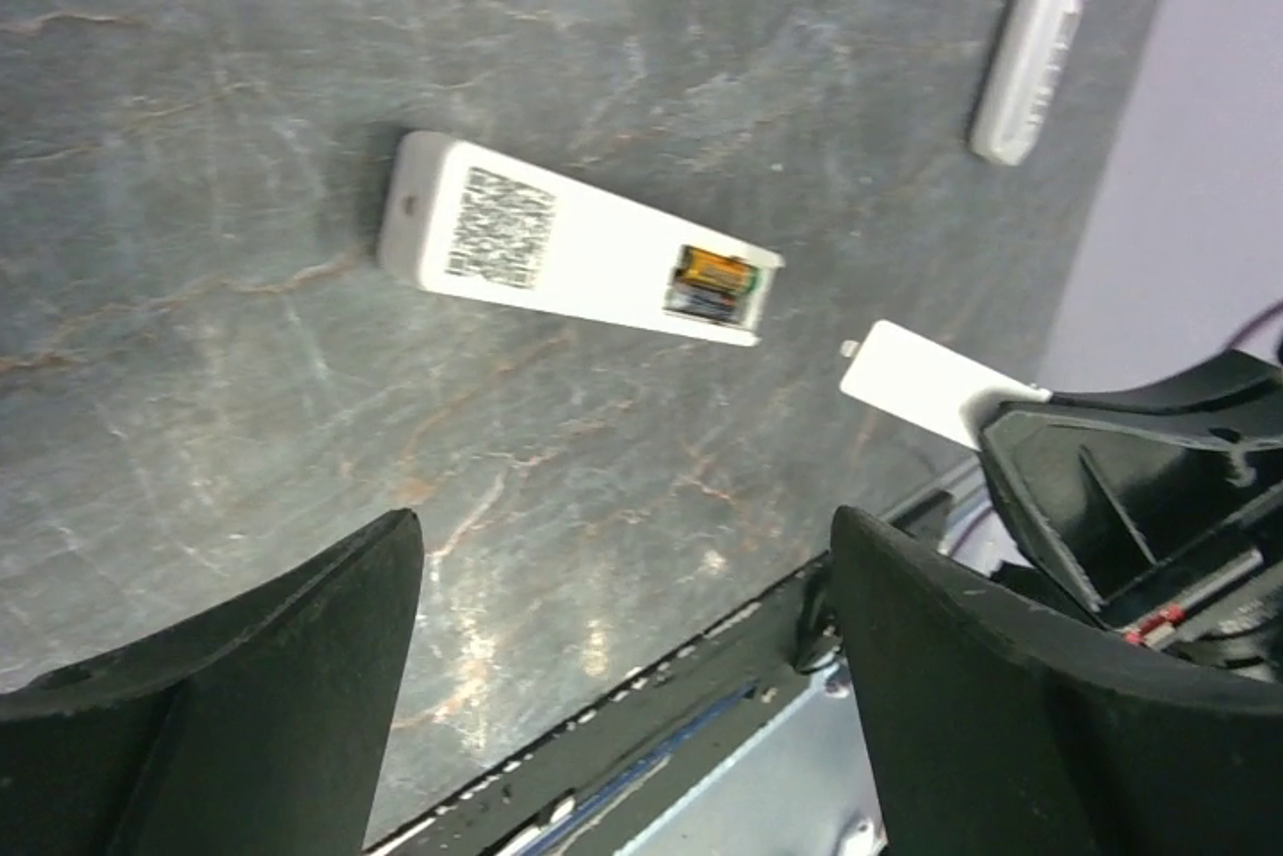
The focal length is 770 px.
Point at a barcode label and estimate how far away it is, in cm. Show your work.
Position in the image: (503, 227)
Edges: (491, 281), (513, 180)
Size in the image = sqrt((513 - 491)^2 + (281 - 180)^2) = 103 px
Actual size: about 2.5 cm
Depth = focal length * actual size / size in the image = 770 * 2.5 / 103 = 18.7 cm
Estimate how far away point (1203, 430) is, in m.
0.234
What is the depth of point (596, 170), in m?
0.229
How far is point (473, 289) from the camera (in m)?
0.187
